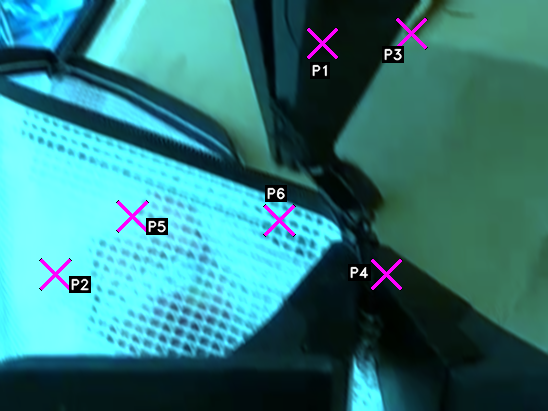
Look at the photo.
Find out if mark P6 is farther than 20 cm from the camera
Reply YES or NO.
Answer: NO
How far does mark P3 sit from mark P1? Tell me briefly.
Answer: Estimated: 21.1 cm.
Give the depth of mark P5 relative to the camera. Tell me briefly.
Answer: I'd say 13.9 cm.
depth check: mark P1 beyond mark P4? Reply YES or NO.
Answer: YES
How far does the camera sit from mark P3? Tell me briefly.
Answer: Around 29.7 cm.
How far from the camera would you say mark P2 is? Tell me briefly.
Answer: That's 15.2 cm.
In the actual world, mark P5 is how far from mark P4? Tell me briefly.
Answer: It comes to 7.9 cm.
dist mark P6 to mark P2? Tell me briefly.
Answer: The distance is about 7.5 cm.
